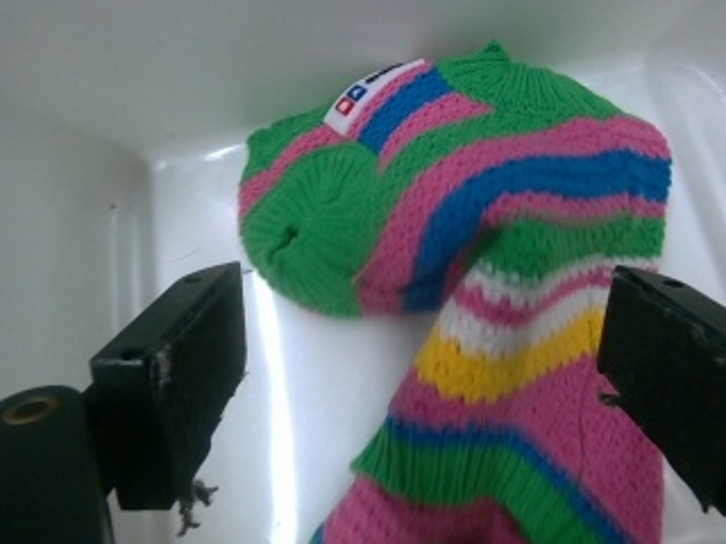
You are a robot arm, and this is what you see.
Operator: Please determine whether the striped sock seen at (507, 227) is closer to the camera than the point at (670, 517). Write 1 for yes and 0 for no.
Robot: 1
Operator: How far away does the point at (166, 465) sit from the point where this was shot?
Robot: 69 mm
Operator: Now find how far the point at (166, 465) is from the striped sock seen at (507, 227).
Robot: 86 mm
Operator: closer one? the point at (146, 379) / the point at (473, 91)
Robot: the point at (146, 379)
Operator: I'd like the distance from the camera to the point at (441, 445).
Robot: 127 mm
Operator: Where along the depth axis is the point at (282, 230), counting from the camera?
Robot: 175 mm
